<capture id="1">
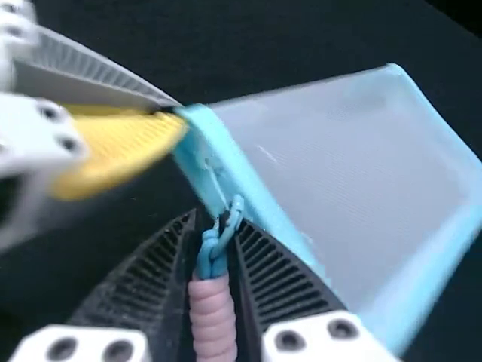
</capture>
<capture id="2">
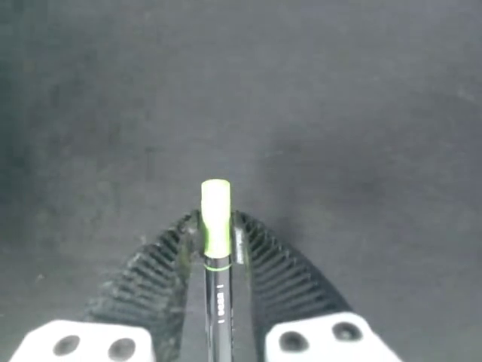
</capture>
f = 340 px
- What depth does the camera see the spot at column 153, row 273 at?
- 9.7 cm
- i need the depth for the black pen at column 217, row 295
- 12.6 cm
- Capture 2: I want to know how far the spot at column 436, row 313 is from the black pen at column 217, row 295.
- 13.4 cm
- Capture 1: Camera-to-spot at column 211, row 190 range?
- 15.1 cm
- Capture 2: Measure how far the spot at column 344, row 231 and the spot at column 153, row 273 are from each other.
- 10.2 cm
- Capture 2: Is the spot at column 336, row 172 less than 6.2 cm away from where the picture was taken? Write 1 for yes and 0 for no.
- 0
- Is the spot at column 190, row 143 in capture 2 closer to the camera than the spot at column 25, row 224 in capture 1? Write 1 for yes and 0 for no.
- 0
